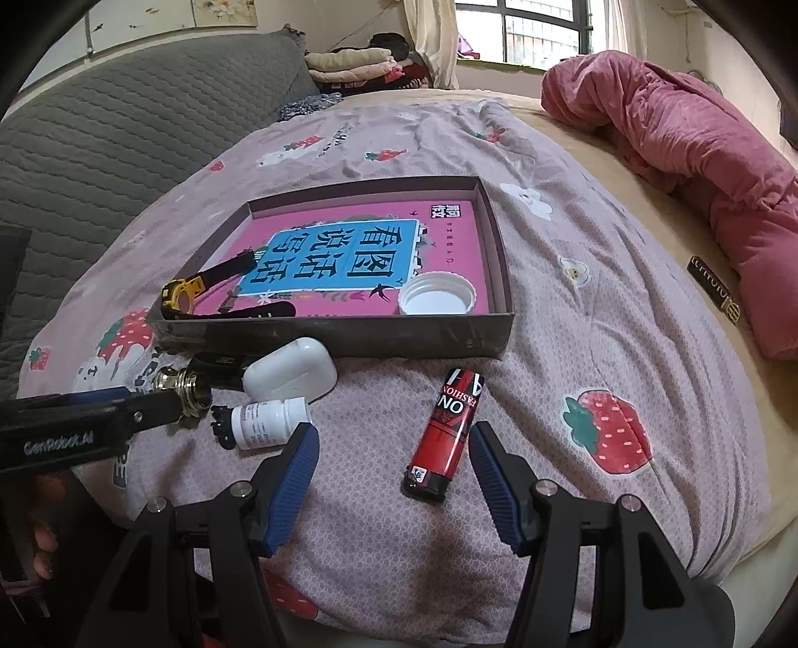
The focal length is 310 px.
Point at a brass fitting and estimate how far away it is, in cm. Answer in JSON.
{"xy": [185, 389], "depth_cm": 17.3}
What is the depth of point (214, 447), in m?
0.172
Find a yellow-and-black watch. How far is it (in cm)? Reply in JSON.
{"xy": [182, 294], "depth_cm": 22.7}
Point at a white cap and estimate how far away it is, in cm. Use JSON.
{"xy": [437, 299], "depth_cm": 19.8}
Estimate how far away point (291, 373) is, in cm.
17.6
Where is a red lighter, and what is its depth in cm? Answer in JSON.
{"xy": [449, 429], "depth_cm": 15.9}
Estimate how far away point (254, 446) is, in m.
0.159
